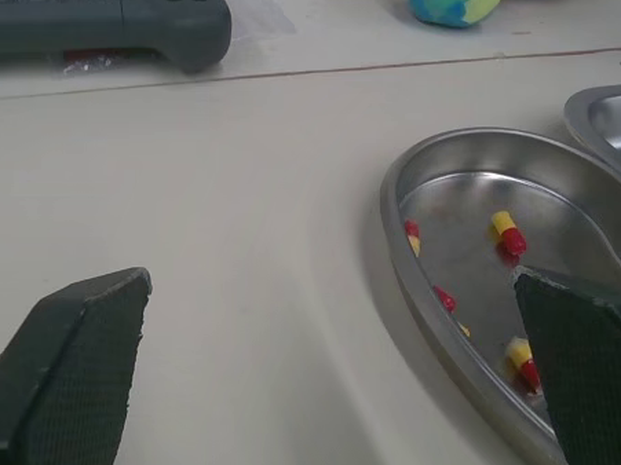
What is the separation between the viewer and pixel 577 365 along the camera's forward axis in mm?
81

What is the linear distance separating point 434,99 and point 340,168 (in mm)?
93

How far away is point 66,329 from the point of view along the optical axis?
68 millimetres

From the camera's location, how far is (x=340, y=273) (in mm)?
200

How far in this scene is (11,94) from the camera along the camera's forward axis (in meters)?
0.27

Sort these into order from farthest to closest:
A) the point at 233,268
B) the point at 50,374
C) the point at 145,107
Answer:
the point at 145,107, the point at 233,268, the point at 50,374

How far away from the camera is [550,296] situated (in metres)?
0.09

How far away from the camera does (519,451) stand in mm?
150

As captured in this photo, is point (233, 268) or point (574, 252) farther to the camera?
point (574, 252)

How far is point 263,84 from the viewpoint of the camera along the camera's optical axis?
0.30 metres

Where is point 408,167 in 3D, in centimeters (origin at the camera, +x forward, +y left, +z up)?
(22.6, -4.0, 2.7)

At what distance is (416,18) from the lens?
15.61 inches

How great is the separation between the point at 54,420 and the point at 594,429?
0.07 metres

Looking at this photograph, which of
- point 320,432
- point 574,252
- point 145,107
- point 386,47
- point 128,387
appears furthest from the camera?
point 386,47

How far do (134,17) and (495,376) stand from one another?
237 mm

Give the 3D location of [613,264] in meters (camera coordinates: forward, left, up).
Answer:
(0.222, -0.122, -0.013)

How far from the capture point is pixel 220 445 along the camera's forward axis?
14.6 cm

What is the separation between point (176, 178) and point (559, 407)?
18.3 centimetres

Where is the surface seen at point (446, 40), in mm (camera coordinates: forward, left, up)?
(372, -93, 131)

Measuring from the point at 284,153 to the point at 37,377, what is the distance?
0.20m

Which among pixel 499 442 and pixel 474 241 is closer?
pixel 499 442

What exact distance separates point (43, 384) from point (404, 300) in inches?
5.80

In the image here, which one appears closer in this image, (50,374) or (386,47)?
(50,374)
